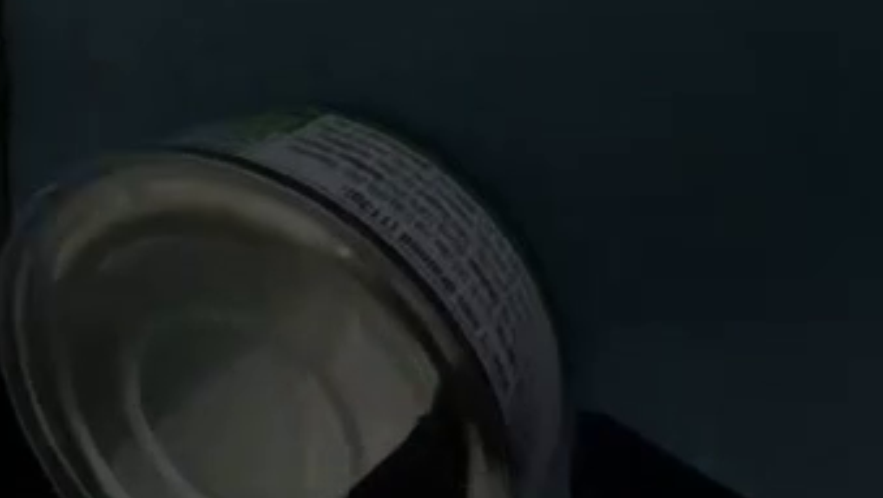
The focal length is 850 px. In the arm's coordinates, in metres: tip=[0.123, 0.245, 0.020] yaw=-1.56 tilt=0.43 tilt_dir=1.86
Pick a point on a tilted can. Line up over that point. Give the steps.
Tilted can: pixel (261, 353)
Going straight down, the gripper lands at: (521, 438)
Offset right in the image ≈ -0.031 m
Offset up in the image ≈ 0.010 m
Image right, in the arm's axes = (cos(yaw), sin(yaw)) = (cos(-1.56), sin(-1.56)) = (0.011, -1.000)
Image up, in the arm's axes = (-sin(yaw), cos(yaw)) = (1.000, 0.011)
Move = offset right × image right + offset up × image up = -0.031 × (0.011, -1.000) + 0.010 × (1.000, 0.011) = (0.010, 0.031) m
New position = tip + move = (0.123, 0.245) + (0.010, 0.031) = (0.133, 0.276) m
Length of the move = √(0.010² + 0.031²) = 0.033 m
Already lined up (within 0.02 m)? 0.033 ≥ 0.02, so no
